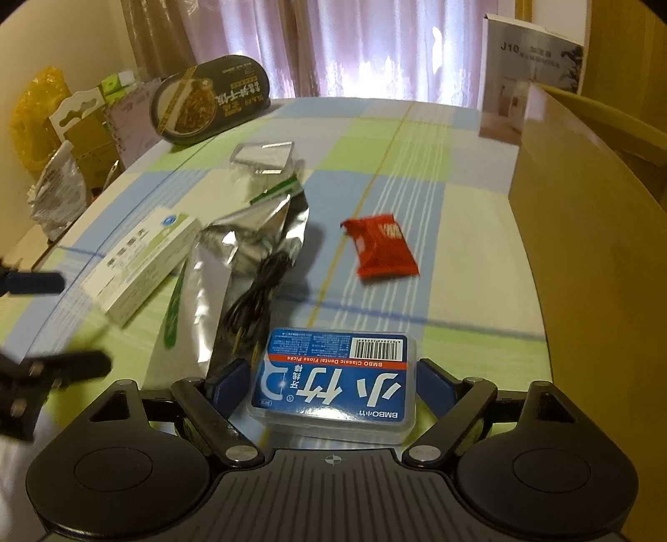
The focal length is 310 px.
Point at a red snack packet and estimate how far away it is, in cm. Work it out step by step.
Pixel: (384, 246)
Endpoints: (357, 255), (404, 239)
Apparent size = sqrt((404 - 357)^2 + (255 - 239)^2) = 50 px
Real size ≈ 3.8 cm
Distance = focal length * real size / apparent size = 310 * 3.8 / 50 = 23.6 cm
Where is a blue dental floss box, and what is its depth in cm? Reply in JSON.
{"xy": [334, 380], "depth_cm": 13.0}
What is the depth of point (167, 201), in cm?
33.7
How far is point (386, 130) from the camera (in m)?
0.393
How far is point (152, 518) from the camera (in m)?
0.034
